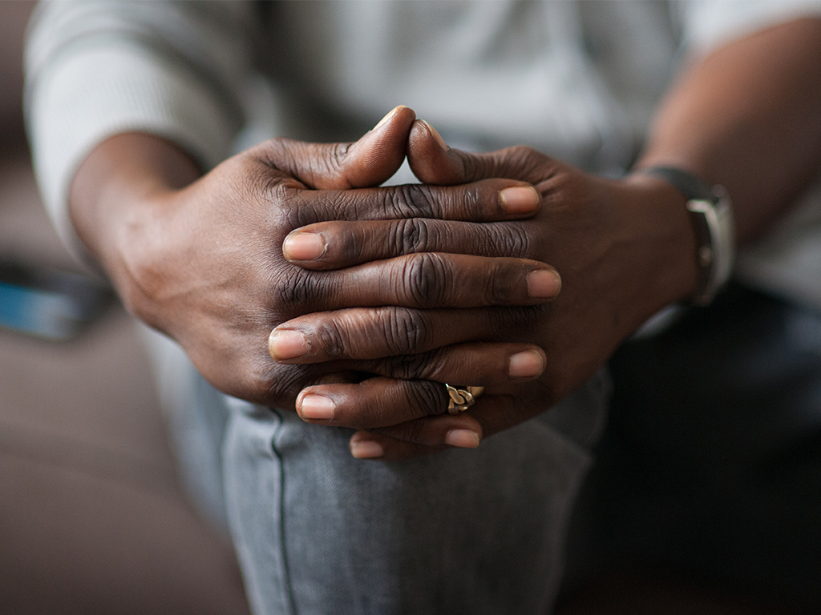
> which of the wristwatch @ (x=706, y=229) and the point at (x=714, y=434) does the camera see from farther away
The point at (x=714, y=434)
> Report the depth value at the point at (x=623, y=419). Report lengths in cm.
37.5 centimeters
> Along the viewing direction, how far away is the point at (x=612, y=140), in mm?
402 millimeters
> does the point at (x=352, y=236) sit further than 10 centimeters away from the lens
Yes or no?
Yes
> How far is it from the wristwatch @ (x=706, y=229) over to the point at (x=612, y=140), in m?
0.104 meters
